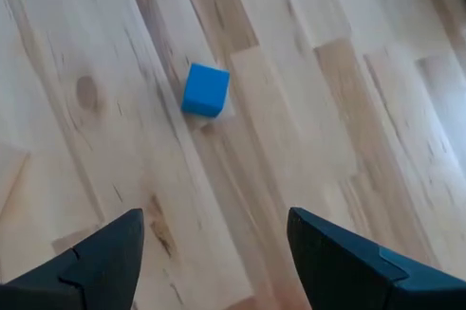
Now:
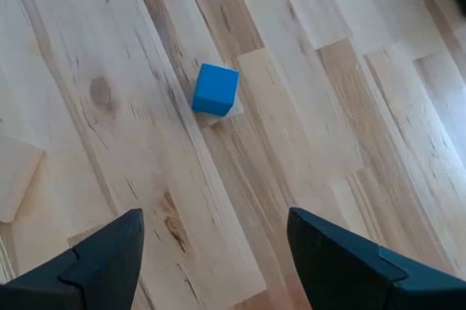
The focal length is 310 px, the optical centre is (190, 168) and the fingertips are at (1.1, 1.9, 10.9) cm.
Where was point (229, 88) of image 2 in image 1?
[220, 90]
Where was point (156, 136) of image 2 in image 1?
[143, 138]
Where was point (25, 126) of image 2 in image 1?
[8, 127]
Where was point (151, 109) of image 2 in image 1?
[139, 109]
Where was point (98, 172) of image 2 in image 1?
[83, 174]
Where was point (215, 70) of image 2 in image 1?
[206, 71]
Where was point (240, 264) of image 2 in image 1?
[226, 270]
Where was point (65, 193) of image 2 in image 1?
[50, 196]
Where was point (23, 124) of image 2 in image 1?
[6, 125]
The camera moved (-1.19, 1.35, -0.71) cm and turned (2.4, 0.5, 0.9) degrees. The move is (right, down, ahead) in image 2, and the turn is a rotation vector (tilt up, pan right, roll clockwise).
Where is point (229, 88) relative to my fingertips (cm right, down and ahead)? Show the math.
In image 1: (220, 90)
Lens distortion: small
Without the rotation = (220, 90) rotated by (-2.4, -0.5, -0.9) degrees = (216, 103)
Shift in y = 103 - 88 = 15 px
Pixels from centre = 103 - 168 = -65 px
Depth = (focal length * move down - pixels from centre * move ahead) / shift = (310 * 1.35 - (-65) * (-0.71)) / 15 = (418.5 - 46.15) / 15 = 372.35 / 15 = 24.8 cm
Right of the camera = (x - centre x) * depth / focal length = (229 - 190) * 24.8 / 310 = 3.1 cm
Down from the camera = (y - centre y) * depth / focal length = (88 - 168) * 24.8 / 310 = -6.4 cm
Offset = (right, down, depth) - fingertips = (3.1, -6.4, 24.8) - (1.1, 1.9, 10.9) = (2.0, -8.3, 13.9) cm
Would closing now pinch that exact spot? no
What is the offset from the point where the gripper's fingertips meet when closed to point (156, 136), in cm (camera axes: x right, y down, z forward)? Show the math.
In image 1: (143, 138)
Lens distortion: small
Without the rotation = (143, 138) rotated by (-2.4, -0.5, -0.9) degrees = (140, 152)
Shift in x = 140 - 156 = -16 px
Pixels from centre = 140 - 190 = -50 px
Depth = (focal length * move right - pixels from centre * move ahead) / shift = (310 * (-1.19) - (-50) * (-0.71)) / (-16) = (-368.9 - 35.5) / (-16) = -404.4 / (-16) = 25.3 cm
Right of the camera = (x - centre x) * depth / focal length = (156 - 190) * 25.3 / 310 = -2.8 cm
Down from the camera = (y - centre y) * depth / focal length = (136 - 168) * 25.3 / 310 = -2.6 cm
Offset = (right, down, depth) - fingertips = (-2.8, -2.6, 25.3) - (1.1, 1.9, 10.9) = (-3.9, -4.5, 14.4) cm
Would closing now pinch that exact spot? no
